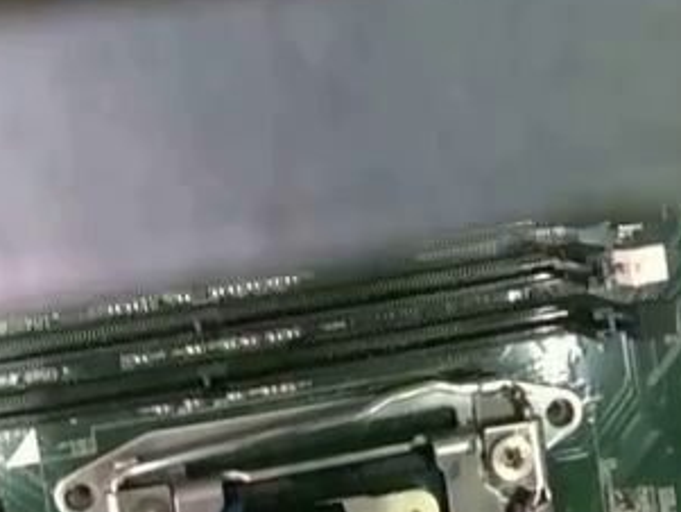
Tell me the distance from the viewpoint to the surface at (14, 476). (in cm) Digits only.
16.9
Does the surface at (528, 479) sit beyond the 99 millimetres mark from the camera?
Yep.
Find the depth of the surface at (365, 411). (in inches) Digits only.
6.9
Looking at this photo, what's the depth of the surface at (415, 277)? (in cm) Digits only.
17.6
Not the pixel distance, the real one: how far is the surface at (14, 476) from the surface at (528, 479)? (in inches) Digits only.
3.9
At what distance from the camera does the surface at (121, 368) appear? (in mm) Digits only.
169
